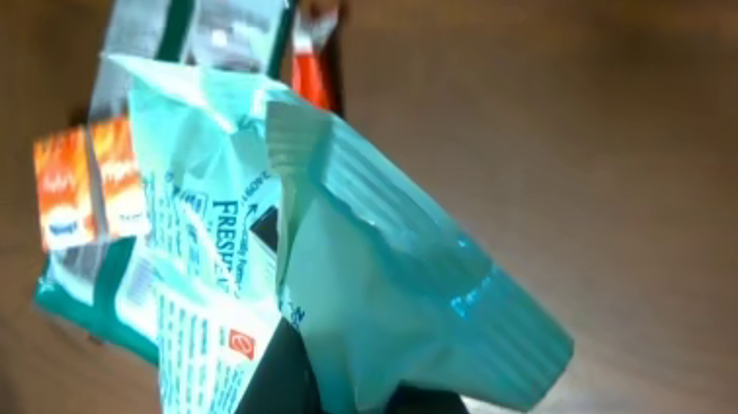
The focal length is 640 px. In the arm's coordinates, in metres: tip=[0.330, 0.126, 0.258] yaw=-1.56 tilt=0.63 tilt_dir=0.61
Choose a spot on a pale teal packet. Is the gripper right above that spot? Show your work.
Pale teal packet: at (325, 247)
Going straight down, the gripper lands at: (526, 228)
Gap right in the image: about 0.003 m
Gap up in the image: about 0.018 m (measured parallel to the ground, though from here the point appears below the landing spot)
Image right, in the arm's axes = (cos(yaw), sin(yaw)) = (cos(-1.56), sin(-1.56)) = (0.011, -1.000)
Image up, in the arm's axes = (-sin(yaw), cos(yaw)) = (1.000, 0.011)
Move = gap right * image right + gap up * image up = 0.003 * (0.011, -1.000) + 0.018 * (1.000, 0.011) = (0.018, -0.003) m
New position = tip + move = (0.330, 0.126) + (0.018, -0.003) = (0.348, 0.123) m
Distance to move = sqrt(0.018^2 + (-0.003)^2) = 0.018 m
Lined up (within 0.02 m)? 0.018 < 0.02, so yes
